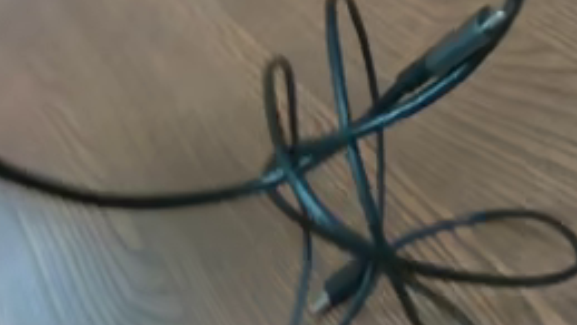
**Question:** Is the spot at (495, 210) at less than 0.9 metres from the camera? Answer yes or no.
**Answer:** yes

**Question:** Is the spot at (219, 217) at less than 1 metre from the camera? Answer yes or no.
**Answer:** yes

**Question:** Is the spot at (67, 83) at less than 2 metres from the camera? Answer yes or no.
**Answer:** yes

